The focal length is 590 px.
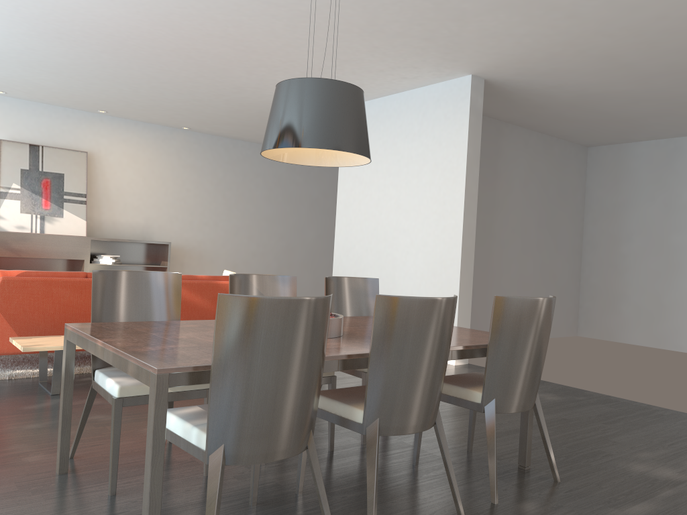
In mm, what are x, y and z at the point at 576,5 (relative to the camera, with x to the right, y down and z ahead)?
(1797, -1907, 4585)

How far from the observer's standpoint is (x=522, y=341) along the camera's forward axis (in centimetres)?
288

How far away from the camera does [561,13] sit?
15.6ft

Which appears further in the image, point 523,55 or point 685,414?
point 523,55

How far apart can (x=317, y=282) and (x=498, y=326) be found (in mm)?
9551

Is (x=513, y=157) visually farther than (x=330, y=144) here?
Yes

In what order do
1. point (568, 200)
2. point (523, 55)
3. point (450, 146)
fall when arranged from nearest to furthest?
1. point (523, 55)
2. point (450, 146)
3. point (568, 200)

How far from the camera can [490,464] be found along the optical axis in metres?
2.83

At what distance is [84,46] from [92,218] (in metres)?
3.87

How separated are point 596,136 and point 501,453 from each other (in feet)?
22.7

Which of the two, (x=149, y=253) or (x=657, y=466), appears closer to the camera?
(x=657, y=466)

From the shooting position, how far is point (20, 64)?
7025 millimetres

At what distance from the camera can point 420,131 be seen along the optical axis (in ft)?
22.9

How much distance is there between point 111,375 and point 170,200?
7.87 metres

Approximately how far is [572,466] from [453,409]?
123 centimetres

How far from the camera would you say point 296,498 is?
106 inches

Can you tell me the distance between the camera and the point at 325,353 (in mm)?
2419

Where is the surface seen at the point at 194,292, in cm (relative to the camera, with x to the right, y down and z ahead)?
(-137, 37, 547)

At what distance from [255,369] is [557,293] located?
8381mm

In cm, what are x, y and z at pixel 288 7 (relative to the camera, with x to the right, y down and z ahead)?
(-46, -204, 494)

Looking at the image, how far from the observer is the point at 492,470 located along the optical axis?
2.81 m

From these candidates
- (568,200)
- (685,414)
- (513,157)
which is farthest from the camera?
(568,200)

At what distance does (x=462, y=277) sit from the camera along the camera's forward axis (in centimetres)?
644
